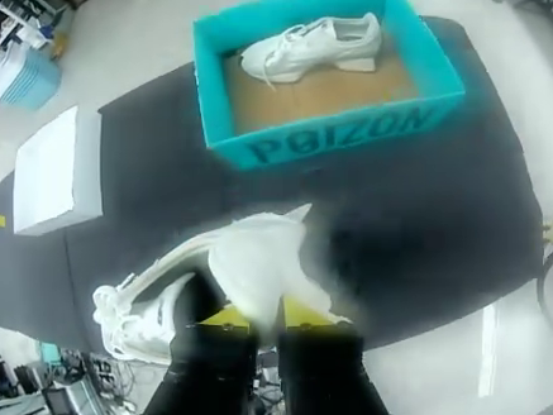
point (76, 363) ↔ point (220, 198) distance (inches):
78
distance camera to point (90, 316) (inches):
22
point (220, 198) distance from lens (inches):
20
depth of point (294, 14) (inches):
17
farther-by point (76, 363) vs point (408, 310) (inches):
35
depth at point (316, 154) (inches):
19
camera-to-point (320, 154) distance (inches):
19
